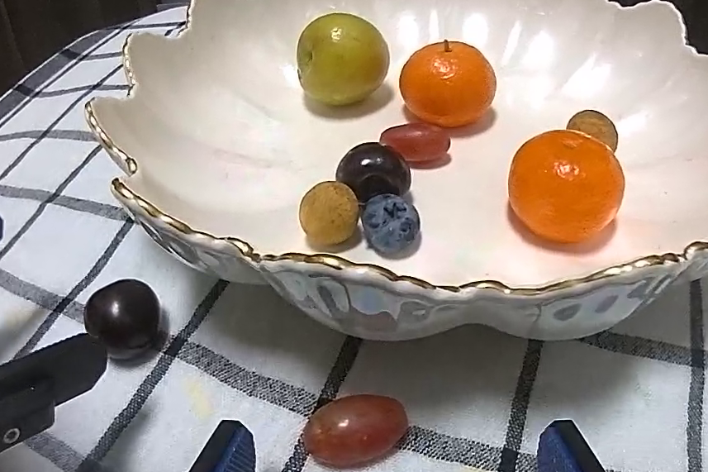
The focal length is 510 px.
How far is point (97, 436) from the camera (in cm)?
14.4
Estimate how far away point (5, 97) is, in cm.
28.5
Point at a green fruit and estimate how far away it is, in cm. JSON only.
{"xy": [344, 58], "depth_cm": 22.5}
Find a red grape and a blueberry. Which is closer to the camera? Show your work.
Red grape: at (415, 140), depth: about 21.3 cm
Blueberry: at (389, 223), depth: about 17.9 cm
Compare the depths: 17.9 < 21.3
Answer: blueberry
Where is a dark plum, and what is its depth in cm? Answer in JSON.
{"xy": [373, 169], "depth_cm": 18.7}
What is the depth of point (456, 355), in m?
0.167
